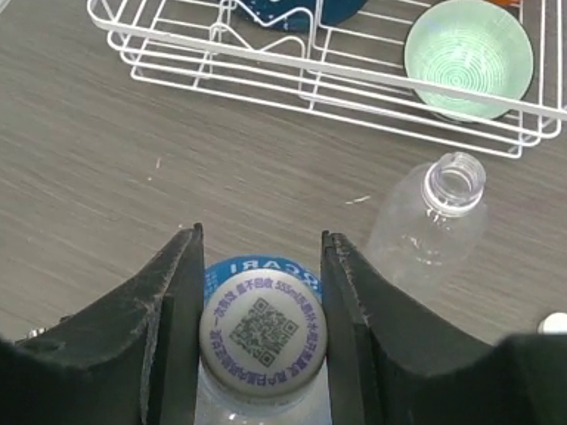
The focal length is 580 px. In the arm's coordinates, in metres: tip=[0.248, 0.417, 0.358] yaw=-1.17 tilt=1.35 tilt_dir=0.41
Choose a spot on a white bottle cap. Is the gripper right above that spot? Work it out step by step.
White bottle cap: pixel (263, 326)
Going straight down, the gripper lands at: (287, 400)
Offset right in the image ≈ 0.000 m
Offset up in the image ≈ -0.022 m (as if seen from straight overhead; perspective puts the point's pixel above the landing spot)
Image right, in the arm's axes = (cos(yaw), sin(yaw)) = (cos(-1.17), sin(-1.17)) = (0.390, -0.921)
Image up, in the arm's axes = (-sin(yaw), cos(yaw)) = (0.921, 0.390)
Move = offset right · image right + offset up · image up = 0.000 · (0.390, -0.921) + (-0.022) · (0.921, 0.390) = (-0.020, -0.009) m
Goal = tip + move = (0.248, 0.417) + (-0.020, -0.009) = (0.228, 0.408) m
Length of the move = √((-0.020)² + (-0.009)²) = 0.022 m
Lined up (within 0.02 m)? 0.022 ≥ 0.02, so no
